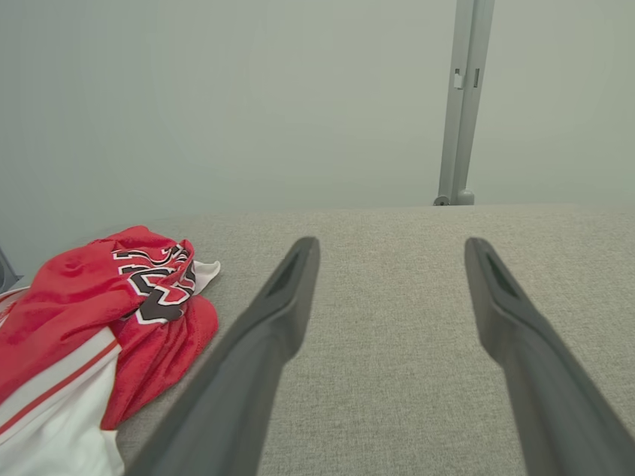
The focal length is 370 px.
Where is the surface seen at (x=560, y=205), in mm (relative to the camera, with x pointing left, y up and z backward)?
(-331, 45, -453)

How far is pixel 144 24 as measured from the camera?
64.3 centimetres

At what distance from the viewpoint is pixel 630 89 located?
63.9 centimetres

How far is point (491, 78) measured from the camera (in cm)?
65.6

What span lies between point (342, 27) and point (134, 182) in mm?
504

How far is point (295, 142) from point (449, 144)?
1.023 feet

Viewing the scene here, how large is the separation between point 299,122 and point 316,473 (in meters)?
0.617

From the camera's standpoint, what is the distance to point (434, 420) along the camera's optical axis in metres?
0.220

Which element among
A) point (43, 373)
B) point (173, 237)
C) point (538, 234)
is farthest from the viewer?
point (173, 237)

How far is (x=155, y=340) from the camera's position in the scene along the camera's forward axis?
25.6 centimetres

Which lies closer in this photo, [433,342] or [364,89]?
[433,342]

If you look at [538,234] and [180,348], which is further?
[538,234]

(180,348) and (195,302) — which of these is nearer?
(180,348)

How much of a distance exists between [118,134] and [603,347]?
0.817 meters

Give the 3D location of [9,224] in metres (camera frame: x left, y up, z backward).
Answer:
(0.639, 0.028, -0.857)

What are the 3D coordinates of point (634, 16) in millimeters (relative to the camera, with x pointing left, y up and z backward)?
(-588, 419, -572)

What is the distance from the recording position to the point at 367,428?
222 millimetres

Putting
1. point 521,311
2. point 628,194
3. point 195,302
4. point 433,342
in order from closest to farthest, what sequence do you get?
point 521,311
point 433,342
point 195,302
point 628,194

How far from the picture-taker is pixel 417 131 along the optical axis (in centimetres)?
70.6

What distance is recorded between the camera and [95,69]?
685mm

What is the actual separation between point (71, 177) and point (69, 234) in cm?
13.8

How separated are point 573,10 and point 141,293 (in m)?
0.800

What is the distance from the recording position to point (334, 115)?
701 mm
